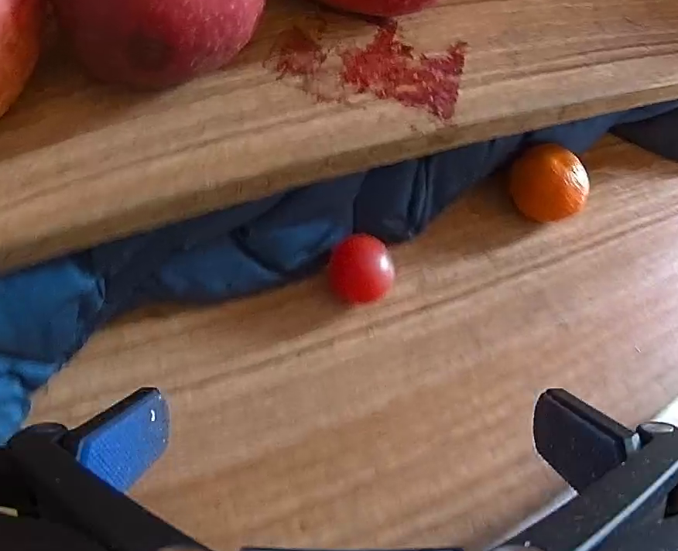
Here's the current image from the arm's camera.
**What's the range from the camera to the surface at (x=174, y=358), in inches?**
7.5 in.

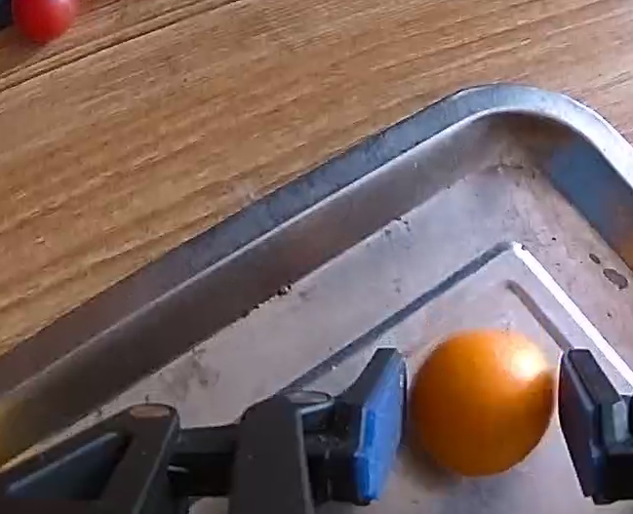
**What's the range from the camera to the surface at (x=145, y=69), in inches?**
8.7 in.

